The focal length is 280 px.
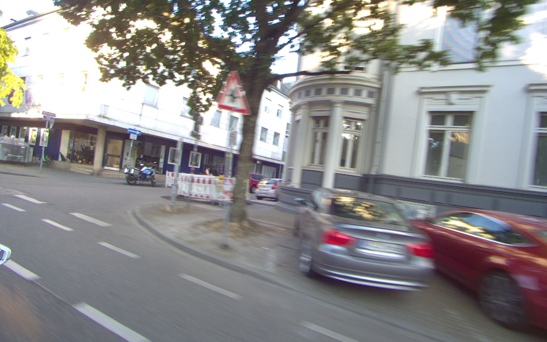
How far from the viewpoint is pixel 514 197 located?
8.24 m

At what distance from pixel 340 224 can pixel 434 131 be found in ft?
25.3

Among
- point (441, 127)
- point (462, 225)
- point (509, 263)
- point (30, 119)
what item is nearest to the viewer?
point (509, 263)

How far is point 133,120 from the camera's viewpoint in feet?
64.2

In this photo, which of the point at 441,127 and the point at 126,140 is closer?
the point at 441,127

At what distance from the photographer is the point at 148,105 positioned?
2043 cm

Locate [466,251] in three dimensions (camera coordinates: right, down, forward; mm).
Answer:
(3106, 1138, 4549)

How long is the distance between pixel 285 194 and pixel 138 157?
15.7 meters

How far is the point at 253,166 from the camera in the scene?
730cm

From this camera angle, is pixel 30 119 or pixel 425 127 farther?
pixel 30 119

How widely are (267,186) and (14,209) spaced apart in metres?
12.6

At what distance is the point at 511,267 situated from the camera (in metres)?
3.68

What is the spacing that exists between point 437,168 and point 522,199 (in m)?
4.28

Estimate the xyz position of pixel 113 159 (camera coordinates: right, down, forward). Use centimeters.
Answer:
(-1338, -152, 2333)

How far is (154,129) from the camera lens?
68.6ft

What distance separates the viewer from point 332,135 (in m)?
11.0

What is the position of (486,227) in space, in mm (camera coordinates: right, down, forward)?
(3610, 808, 4791)

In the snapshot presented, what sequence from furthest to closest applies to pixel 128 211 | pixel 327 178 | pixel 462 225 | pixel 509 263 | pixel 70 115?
pixel 70 115 > pixel 327 178 > pixel 128 211 > pixel 462 225 > pixel 509 263

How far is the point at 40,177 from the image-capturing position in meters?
14.6

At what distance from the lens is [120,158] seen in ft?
69.4

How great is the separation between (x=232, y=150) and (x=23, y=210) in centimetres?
1952

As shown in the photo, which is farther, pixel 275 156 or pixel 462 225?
pixel 275 156

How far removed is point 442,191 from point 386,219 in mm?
5896
